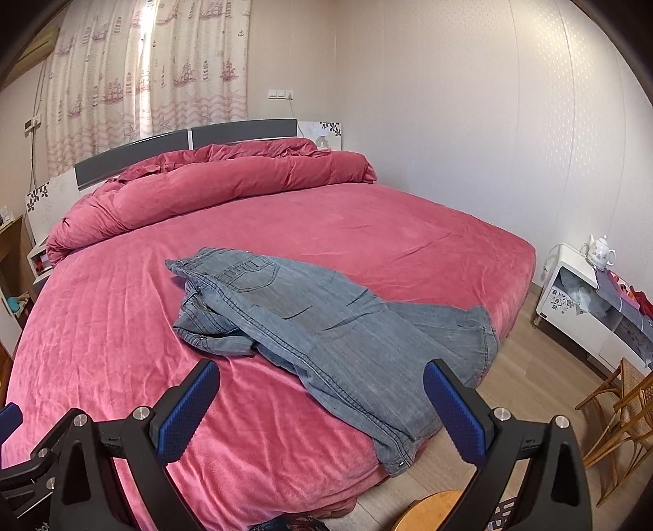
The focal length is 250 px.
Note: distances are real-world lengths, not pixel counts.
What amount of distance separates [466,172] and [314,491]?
6.319ft

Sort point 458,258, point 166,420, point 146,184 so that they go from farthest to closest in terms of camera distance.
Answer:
point 146,184
point 458,258
point 166,420

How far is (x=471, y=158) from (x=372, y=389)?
1785 millimetres

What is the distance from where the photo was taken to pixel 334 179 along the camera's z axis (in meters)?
1.22

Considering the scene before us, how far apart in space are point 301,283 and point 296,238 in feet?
0.84

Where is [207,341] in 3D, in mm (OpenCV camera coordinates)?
(-169, 84, 341)

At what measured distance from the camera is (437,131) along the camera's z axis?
148.2 cm

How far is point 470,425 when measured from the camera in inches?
2.51

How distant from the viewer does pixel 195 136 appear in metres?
1.49

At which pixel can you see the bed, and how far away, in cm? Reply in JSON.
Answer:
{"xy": [122, 326], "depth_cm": 37.6}

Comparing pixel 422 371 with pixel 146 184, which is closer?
pixel 422 371

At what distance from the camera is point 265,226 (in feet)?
2.48

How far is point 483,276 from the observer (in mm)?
572

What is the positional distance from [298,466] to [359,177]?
1367mm

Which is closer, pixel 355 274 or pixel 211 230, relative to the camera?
pixel 355 274

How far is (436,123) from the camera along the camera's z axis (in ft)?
4.76

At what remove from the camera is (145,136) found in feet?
4.15

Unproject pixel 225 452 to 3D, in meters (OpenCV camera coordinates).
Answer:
(-0.114, 0.201, 0.236)
